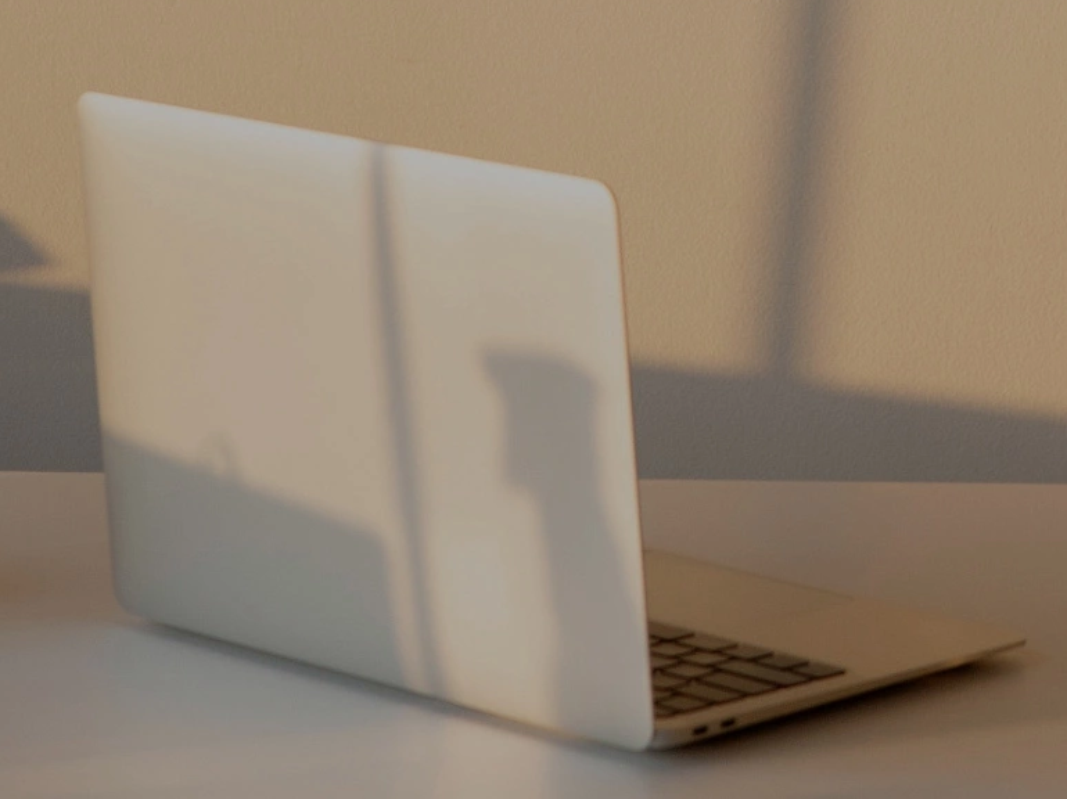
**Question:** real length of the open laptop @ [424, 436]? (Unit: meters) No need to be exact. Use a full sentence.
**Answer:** The longest side of the open laptop @ [424, 436] is approximately 0.3 meters.

